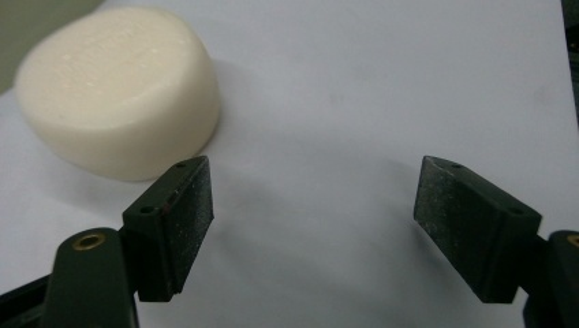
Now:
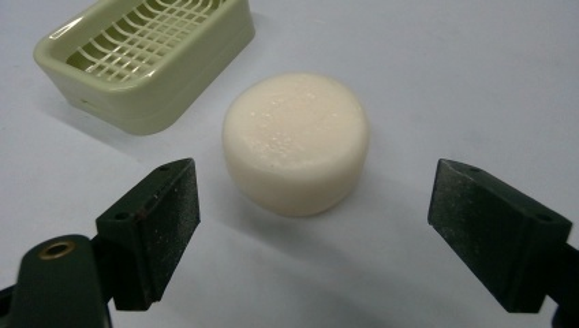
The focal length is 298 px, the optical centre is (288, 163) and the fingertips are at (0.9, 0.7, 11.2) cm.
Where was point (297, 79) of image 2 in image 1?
[118, 14]
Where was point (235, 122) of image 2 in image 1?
[29, 70]
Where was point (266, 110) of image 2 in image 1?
[72, 52]
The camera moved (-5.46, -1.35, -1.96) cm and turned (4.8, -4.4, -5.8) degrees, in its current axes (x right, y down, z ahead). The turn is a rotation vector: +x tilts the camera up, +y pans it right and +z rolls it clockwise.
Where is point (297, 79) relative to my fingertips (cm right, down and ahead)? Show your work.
Match in image 1: (118, 14)
Lens distortion: small
Without the rotation = (118, 14) rotated by (-4.8, 4.4, 5.8) degrees = (166, 35)
Parallax in x = 166 - 297 = -131 px
Pixels from centre = 166 - 288 = -122 px
Depth = (focal length * move right - pixels from centre * move ahead) / parallax = (298 * (-5.46) - (-122) * (-1.96)) / (-131) = (-1627.08 - 239.12) / (-131) = -1866.2 / (-131) = 14.2 cm
Right of the camera = (x - centre x) * depth / focal length = (297 - 288) * 14.2 / 298 = 0.4 cm
Down from the camera = (y - centre y) * depth / focal length = (79 - 163) * 14.2 / 298 = -4.0 cm
From the fingertips = (right, down, depth) - fingertips = (0.4, -4.0, 14.2) - (0.9, 0.7, 11.2) = (-0.5, -4.7, 3.0) cm
Between the fingers? no
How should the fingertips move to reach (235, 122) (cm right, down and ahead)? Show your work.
Match in image 1: (29, 70)
Lens distortion: small
Without the rotation = (29, 70) rotated by (-4.8, 4.4, 5.8) degrees = (81, 79)
Parallax in x = 81 - 235 = -154 px
Pixels from centre = 81 - 288 = -207 px
Depth = (focal length * move right - pixels from centre * move ahead) / parallax = (298 * (-5.46) - (-207) * (-1.96)) / (-154) = (-1627.08 - 405.72) / (-154) = -2032.8 / (-154) = 13.2 cm
Right of the camera = (x - centre x) * depth / focal length = (235 - 288) * 13.2 / 298 = -2.3 cm
Down from the camera = (y - centre y) * depth / focal length = (122 - 163) * 13.2 / 298 = -1.8 cm
From the fingertips = (right, down, depth) - fingertips = (-2.3, -1.8, 13.2) - (0.9, 0.7, 11.2) = (-3.2, -2.5, 2.0) cm
Between the fingers? no
